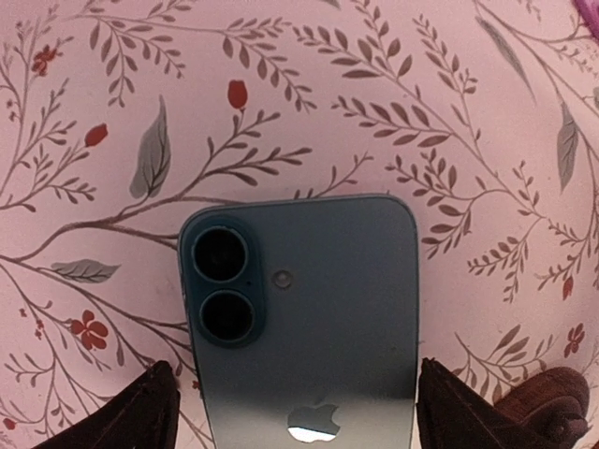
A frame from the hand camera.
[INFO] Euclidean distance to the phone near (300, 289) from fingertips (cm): 3
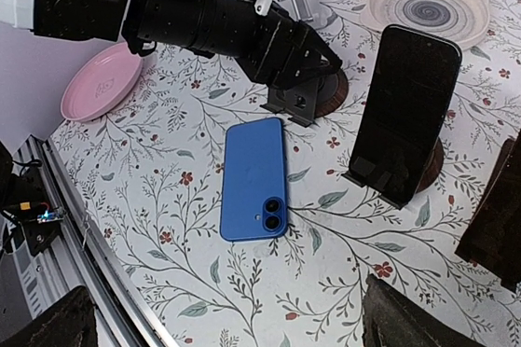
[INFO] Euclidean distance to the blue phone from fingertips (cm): 24
